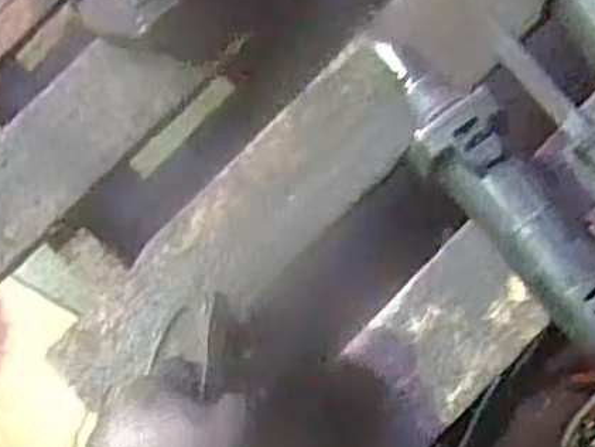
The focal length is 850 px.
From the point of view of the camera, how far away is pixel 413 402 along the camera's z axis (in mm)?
598

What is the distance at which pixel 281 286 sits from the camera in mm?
625

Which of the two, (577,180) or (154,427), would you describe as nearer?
(154,427)

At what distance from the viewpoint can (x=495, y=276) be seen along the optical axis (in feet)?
1.990

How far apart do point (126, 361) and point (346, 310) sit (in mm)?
168

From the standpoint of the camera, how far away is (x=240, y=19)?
0.679 m

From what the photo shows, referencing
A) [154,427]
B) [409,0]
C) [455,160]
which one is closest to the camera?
[154,427]

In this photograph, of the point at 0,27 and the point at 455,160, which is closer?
the point at 455,160

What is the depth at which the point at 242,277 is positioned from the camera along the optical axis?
2.074 feet

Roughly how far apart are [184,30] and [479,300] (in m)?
0.302

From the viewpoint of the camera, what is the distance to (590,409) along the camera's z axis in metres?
0.676

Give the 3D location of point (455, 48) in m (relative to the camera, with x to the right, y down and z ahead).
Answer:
(0.118, -0.130, 0.646)

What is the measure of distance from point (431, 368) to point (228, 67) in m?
0.284

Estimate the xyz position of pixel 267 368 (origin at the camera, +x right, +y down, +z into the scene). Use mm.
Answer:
(-21, 104, 612)

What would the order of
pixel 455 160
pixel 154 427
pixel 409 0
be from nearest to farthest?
pixel 154 427
pixel 455 160
pixel 409 0

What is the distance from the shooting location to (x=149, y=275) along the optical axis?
25.19 inches

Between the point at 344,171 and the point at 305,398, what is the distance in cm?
16.6

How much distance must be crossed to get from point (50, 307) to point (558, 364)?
0.445 m

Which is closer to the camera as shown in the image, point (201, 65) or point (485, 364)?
point (485, 364)

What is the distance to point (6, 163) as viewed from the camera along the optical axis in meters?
0.670

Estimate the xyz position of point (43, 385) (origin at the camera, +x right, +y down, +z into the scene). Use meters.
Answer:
(-0.227, 0.144, 0.754)

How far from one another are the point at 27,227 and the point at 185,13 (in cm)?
20.4

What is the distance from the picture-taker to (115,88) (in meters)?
0.669
